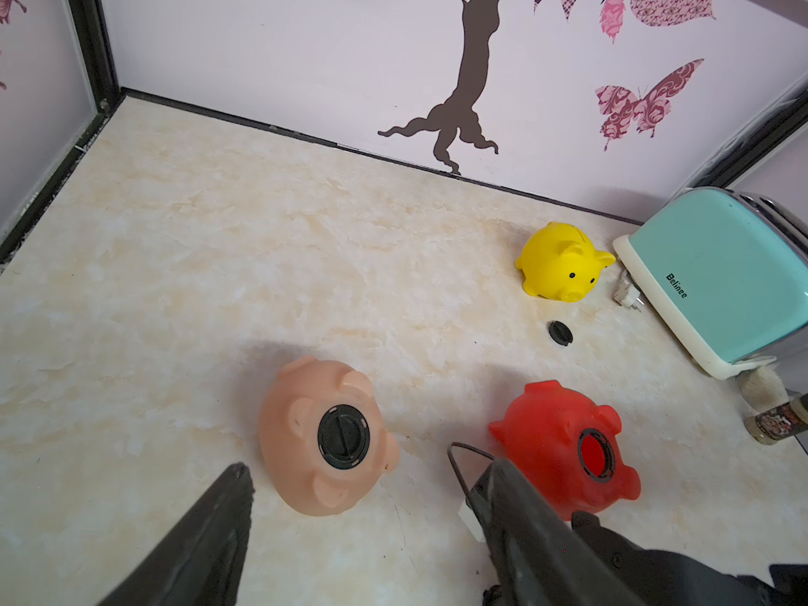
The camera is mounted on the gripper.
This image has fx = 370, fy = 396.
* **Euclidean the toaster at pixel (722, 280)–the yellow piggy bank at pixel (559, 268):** 28.3cm
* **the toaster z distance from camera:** 57.3cm
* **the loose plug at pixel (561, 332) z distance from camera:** 55.4cm
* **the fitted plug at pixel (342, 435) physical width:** 4.2cm
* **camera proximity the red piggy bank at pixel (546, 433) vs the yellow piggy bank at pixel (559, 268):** The red piggy bank
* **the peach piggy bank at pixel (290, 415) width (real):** 9.9cm
